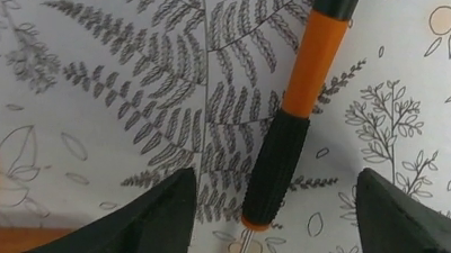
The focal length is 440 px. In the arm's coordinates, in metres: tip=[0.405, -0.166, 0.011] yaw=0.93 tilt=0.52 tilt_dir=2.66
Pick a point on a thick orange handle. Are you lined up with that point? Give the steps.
Thick orange handle: at (324, 35)
Spot straight below the gripper: (274, 180)
Error right in the picture ~ 0.014 m
Error up in the picture ~ 0.049 m
Picture right, in the arm's axes = (cos(yaw), sin(yaw)) = (cos(0.93), sin(0.93)) = (0.598, 0.802)
Picture up, in the arm's axes = (-sin(yaw), cos(yaw)) = (-0.802, 0.598)
Move = error right * picture right + error up * picture up = 0.014 * (0.598, 0.802) + 0.049 * (-0.802, 0.598) = (-0.031, 0.041) m
Goal = tip + move = (0.405, -0.166) + (-0.031, 0.041) = (0.374, -0.125) m
Distance to move = sqrt((-0.031)**2 + 0.041**2) = 0.051 m
Lined up (within 0.02 m)? 0.051 >= 0.02, so no
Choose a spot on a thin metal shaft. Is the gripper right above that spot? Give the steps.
Thin metal shaft: at (248, 232)
Spot straight below the gripper: (274, 180)
Error right in the picture ~ -0.011 m
Error up in the picture ~ -0.027 m
Picture right, in the arm's axes = (cos(yaw), sin(yaw)) = (cos(0.93), sin(0.93)) = (0.598, 0.802)
Picture up, in the arm's axes = (-sin(yaw), cos(yaw)) = (-0.802, 0.598)
Move = error right * picture right + error up * picture up = -0.011 * (0.598, 0.802) + (-0.027) * (-0.802, 0.598) = (0.015, -0.025) m
Goal = tip + move = (0.405, -0.166) + (0.015, -0.025) = (0.420, -0.191) m
Distance to move = sqrt(0.015**2 + (-0.025)**2) = 0.029 m
Lined up (within 0.02 m)? 0.029 >= 0.02, so no
